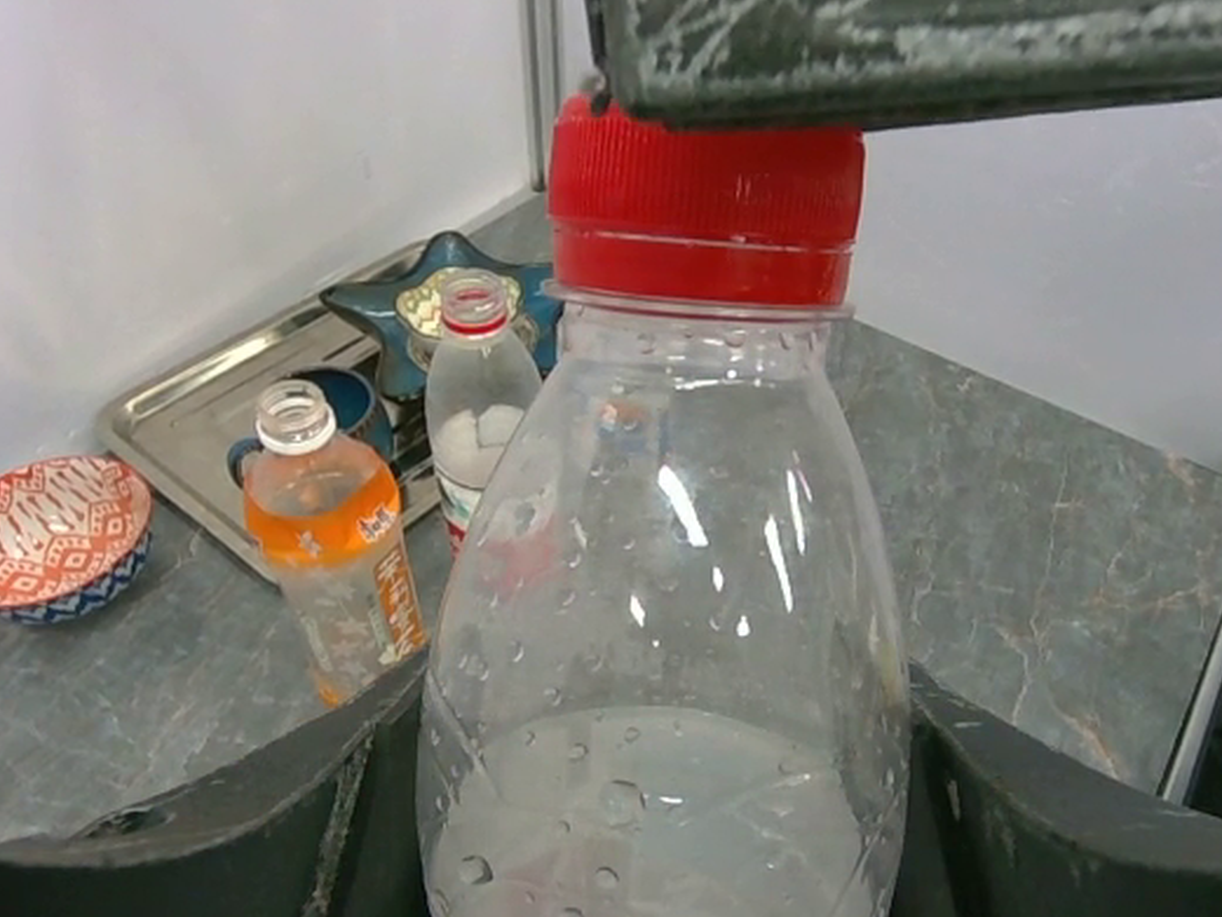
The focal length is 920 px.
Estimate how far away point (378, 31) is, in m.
0.73
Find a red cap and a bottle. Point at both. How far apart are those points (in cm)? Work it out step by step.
Red cap: pixel (664, 214), depth ≈ 8.2 cm
Bottle: pixel (664, 754), depth ≈ 8.7 cm
Offset in the image plane ≈ 4.9 cm
Depth offset = 8.7 - 8.2 = 0.5 cm
Distance = √(offset in the image plane² + depth offset²) = √(4.9² + 0.5²) = 4.9 cm
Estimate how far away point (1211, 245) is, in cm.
64.9
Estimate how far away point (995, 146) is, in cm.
69.4
